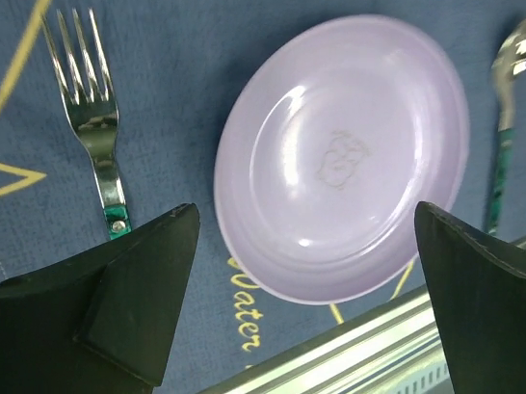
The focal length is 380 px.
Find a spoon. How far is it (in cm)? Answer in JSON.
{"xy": [521, 44], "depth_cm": 30.8}
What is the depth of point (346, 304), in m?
0.315
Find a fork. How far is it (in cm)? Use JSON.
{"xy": [91, 109], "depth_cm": 19.4}
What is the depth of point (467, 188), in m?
0.348
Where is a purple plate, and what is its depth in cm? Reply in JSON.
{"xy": [346, 131], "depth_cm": 26.7}
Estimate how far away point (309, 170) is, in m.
0.262
